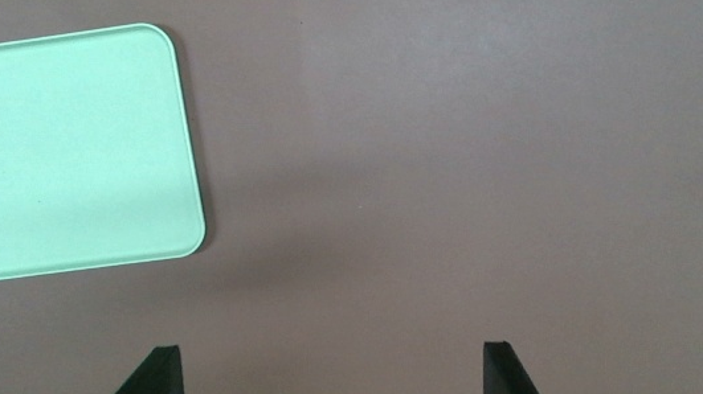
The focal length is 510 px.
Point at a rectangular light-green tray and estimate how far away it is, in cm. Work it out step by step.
Position in the image: (68, 172)
Edge pixels: (45, 38), (74, 269)
Apparent size = √((74 - 45)² + (269 - 38)²) = 233 px
Real size ≈ 26.7 cm
Depth = focal length × real size / apparent size = 510 × 26.7 / 233 = 58.4 cm
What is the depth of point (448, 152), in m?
0.576
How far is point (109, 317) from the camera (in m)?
0.611
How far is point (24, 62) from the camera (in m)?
0.568
